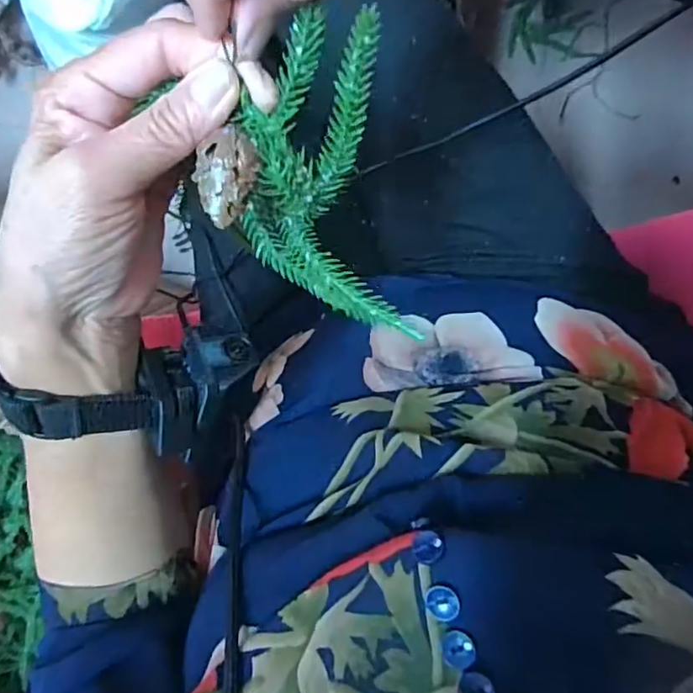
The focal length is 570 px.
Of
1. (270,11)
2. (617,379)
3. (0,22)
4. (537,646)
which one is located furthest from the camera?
(0,22)

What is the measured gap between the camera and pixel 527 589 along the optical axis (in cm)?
22.7

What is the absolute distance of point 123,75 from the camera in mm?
172

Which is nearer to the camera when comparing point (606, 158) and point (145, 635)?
point (145, 635)

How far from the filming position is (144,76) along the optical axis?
17.2cm

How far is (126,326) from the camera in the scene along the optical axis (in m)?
0.222

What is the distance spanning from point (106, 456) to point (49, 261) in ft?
0.356

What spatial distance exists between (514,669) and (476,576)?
31 millimetres

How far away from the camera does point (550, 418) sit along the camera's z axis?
0.289m

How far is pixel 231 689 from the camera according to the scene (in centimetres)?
21.7

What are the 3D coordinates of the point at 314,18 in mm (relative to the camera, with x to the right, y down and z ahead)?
(-10, -98, 163)

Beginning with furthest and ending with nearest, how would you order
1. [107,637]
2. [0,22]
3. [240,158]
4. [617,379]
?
[0,22]
[617,379]
[107,637]
[240,158]

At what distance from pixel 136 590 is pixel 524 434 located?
8.12 inches

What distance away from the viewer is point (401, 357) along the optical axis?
32.7 centimetres

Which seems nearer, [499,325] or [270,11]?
[270,11]

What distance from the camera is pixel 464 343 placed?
328 mm

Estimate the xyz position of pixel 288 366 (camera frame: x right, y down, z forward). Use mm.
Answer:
(-40, 12, 372)

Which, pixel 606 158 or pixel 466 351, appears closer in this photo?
pixel 466 351

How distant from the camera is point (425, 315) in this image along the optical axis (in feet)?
1.141

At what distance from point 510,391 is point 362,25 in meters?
0.201

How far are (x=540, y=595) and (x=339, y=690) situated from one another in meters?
0.081

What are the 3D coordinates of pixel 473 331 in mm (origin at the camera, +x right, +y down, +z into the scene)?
(69, -10, 333)

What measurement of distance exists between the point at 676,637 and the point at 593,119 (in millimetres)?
853
